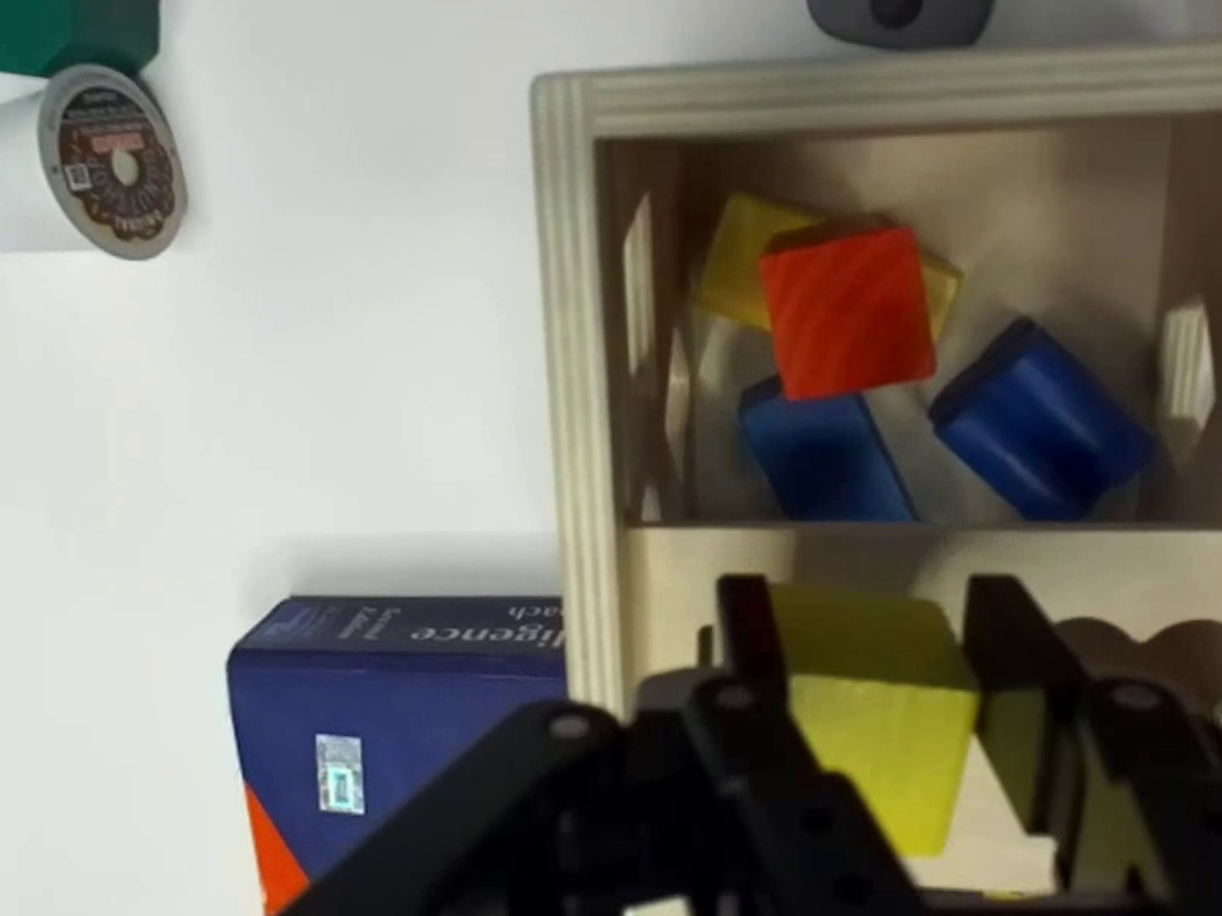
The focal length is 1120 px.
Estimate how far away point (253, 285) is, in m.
0.331
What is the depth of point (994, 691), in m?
0.152
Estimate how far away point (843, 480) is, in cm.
28.8
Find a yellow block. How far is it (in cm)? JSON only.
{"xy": [878, 732], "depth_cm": 15.2}
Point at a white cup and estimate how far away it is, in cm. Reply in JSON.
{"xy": [6, 169], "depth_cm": 28.3}
